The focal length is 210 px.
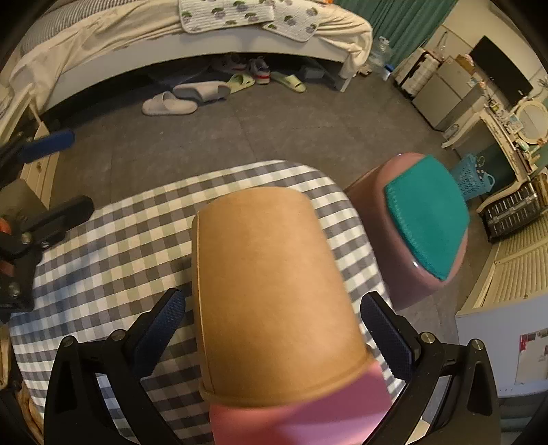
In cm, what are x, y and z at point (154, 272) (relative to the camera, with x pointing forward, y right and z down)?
(12.2, -7.9, 2.9)

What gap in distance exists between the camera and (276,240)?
0.075m

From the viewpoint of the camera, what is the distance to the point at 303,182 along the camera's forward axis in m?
0.176

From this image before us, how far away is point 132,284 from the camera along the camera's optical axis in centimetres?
11.5

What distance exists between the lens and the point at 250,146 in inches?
32.53

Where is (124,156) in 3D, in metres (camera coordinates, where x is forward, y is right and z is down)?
(0.690, -0.630, -0.307)

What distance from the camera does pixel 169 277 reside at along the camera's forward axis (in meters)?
0.124

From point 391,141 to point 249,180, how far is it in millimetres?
1368

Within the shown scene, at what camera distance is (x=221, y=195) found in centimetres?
15.5

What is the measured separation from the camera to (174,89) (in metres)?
0.794

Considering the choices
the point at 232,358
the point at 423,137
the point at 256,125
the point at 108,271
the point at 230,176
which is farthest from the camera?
the point at 423,137

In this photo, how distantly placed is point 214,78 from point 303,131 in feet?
2.063

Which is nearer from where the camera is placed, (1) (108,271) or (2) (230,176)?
(1) (108,271)

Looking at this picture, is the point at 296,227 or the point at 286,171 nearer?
the point at 296,227

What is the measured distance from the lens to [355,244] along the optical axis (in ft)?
0.540

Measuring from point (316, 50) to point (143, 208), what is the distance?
122.2 cm

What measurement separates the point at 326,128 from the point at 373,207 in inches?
34.98

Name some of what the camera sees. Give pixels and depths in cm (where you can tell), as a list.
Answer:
- bed (206, 38)
- checked table (113, 240): 12.1 cm
